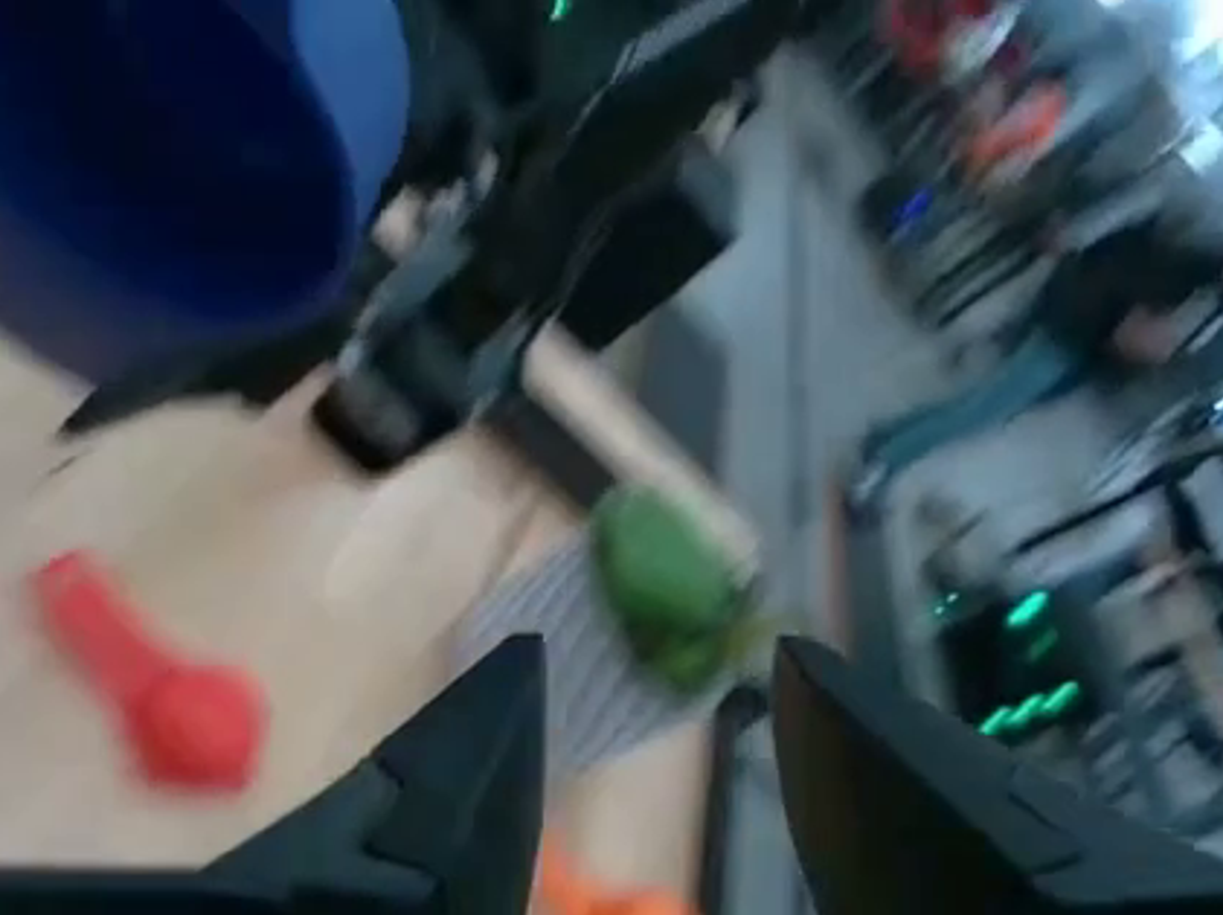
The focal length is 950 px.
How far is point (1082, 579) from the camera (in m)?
3.513
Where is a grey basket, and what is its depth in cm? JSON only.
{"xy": [614, 707], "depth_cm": 53.1}
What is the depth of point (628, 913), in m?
0.559
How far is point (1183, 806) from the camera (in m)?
3.055
